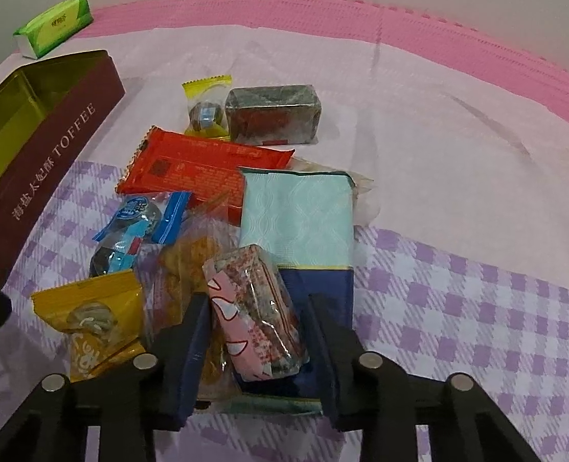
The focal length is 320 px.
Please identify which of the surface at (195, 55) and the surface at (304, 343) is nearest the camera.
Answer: surface at (304, 343)
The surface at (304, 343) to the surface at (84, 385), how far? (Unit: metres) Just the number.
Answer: 0.073
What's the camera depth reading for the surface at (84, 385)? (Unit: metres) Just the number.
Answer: 0.064
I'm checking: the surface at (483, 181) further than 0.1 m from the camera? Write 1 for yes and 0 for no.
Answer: 1
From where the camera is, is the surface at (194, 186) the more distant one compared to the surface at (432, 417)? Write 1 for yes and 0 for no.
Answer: 1
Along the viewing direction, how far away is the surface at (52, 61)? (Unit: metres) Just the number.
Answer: 0.237
